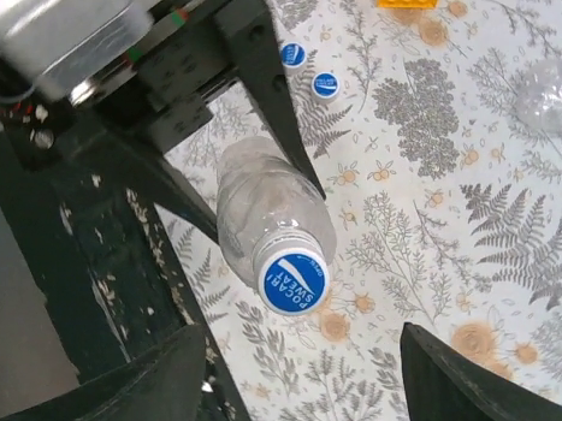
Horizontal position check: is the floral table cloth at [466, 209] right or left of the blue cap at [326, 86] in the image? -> right
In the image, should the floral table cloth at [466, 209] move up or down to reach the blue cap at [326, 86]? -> up
